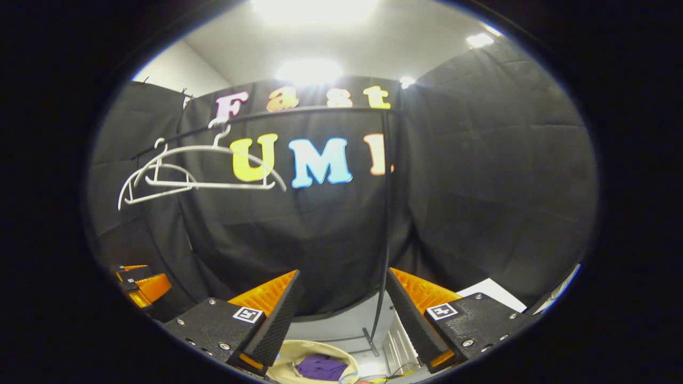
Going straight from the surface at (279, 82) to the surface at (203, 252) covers 152 cm.
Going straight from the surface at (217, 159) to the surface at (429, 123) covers 141 cm.
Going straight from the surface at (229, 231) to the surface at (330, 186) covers 72 cm.
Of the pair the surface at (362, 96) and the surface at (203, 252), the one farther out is the surface at (362, 96).
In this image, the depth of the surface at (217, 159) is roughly 90 cm.
